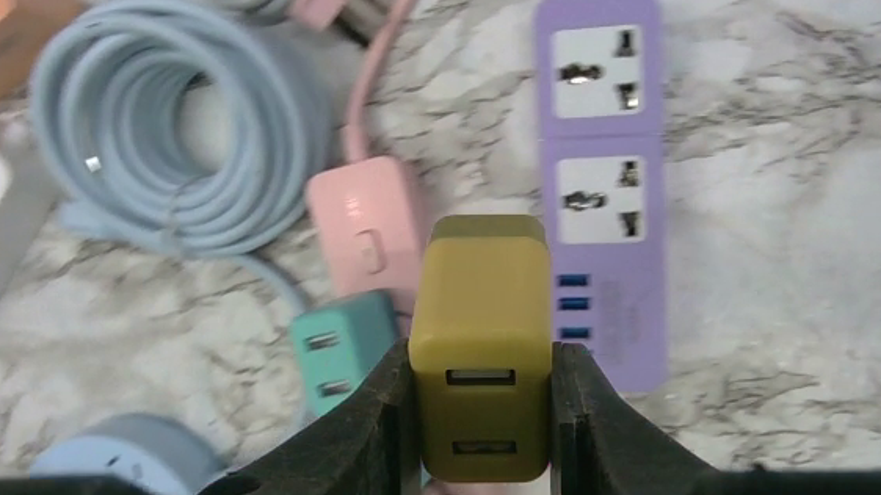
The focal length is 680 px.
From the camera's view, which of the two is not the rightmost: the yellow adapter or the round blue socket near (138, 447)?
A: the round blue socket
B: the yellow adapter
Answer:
A: the round blue socket
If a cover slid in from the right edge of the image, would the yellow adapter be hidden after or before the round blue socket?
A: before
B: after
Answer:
A: before
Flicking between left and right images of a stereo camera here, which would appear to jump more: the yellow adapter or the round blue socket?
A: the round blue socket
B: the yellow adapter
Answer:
B: the yellow adapter
